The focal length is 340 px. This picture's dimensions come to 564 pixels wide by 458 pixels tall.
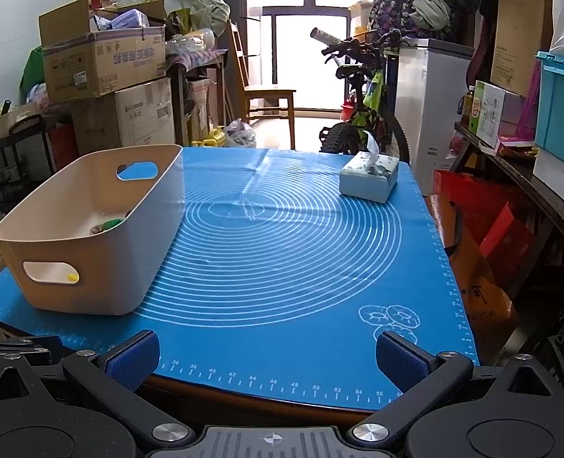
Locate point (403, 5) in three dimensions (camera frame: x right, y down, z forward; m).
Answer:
(0.789, -1.457, 1.752)

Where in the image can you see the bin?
(92, 236)

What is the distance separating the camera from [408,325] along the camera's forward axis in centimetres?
34.6

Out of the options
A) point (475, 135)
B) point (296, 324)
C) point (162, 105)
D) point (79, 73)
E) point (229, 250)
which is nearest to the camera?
point (296, 324)

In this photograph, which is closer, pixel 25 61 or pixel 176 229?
pixel 176 229

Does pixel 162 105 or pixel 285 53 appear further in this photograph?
pixel 285 53

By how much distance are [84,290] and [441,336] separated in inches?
15.42

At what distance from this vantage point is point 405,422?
2.30 inches

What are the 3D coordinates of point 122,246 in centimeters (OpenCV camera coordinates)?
(-15.9, 1.5, 31.4)

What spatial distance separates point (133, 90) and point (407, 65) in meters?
1.484

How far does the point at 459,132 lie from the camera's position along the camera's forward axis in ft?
4.198

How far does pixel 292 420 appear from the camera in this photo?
266mm

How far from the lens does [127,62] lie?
104.9 centimetres

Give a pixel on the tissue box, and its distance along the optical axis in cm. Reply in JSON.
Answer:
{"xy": [370, 177], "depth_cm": 58.7}

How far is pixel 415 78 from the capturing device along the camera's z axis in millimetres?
1556

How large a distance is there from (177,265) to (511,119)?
1.093 meters

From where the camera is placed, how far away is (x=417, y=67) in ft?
4.982

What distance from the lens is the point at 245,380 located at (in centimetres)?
28.8

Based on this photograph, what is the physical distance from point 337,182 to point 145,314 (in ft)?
1.512
